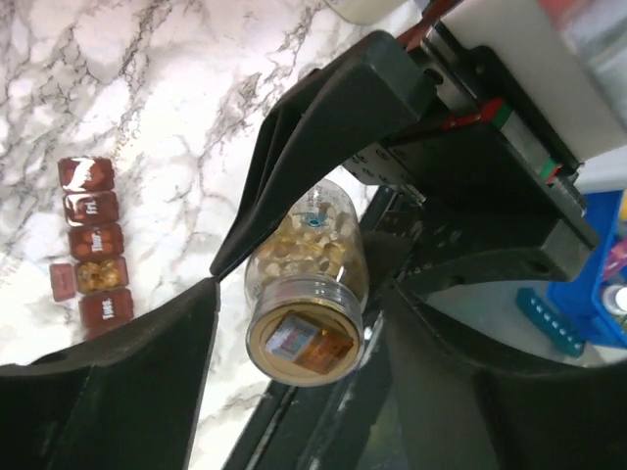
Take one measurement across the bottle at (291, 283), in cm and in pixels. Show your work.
Physical size ≈ 4.8 cm
Endpoints: (245, 285), (367, 281)
Apparent size = sqrt((367 - 245)^2 + (285 - 281)^2) = 122 px
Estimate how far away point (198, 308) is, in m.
0.122
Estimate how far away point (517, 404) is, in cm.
5.0
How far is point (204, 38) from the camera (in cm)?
40.5
